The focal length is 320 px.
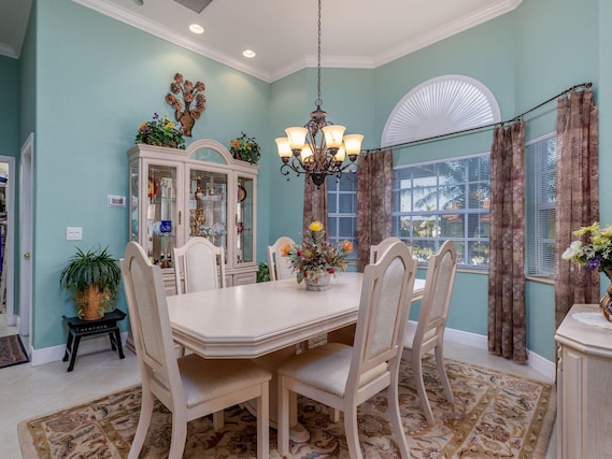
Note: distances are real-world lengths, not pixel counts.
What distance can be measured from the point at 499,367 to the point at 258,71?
4.59 meters

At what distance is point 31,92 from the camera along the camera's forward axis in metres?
3.06

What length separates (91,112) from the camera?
10.4 feet

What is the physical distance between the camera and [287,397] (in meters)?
1.71

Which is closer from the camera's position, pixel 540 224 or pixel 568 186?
pixel 568 186

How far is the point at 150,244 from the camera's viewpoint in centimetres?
333

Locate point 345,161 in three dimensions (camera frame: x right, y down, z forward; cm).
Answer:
(53, -91, 435)

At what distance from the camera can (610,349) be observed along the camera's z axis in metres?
1.22

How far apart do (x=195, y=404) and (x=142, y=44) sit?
12.3 ft

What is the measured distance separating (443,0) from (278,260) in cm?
306

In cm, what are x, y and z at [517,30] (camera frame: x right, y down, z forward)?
(206, -194, 321)

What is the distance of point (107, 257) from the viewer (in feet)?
10.0

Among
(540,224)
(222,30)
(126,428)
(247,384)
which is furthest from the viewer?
(222,30)

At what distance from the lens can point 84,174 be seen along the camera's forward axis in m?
3.13

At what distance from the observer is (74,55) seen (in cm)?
306

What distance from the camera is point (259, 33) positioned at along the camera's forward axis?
3.78 m

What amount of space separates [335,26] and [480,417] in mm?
3872

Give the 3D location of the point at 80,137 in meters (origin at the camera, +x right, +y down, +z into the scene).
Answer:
(-2.21, -0.90, 3.10)

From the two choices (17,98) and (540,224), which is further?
(17,98)

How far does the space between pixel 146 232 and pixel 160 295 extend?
225cm

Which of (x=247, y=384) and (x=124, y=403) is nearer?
(x=247, y=384)

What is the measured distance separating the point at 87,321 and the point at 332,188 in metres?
3.12

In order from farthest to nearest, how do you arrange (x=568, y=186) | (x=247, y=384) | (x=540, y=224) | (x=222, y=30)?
(x=222, y=30) > (x=540, y=224) > (x=568, y=186) > (x=247, y=384)
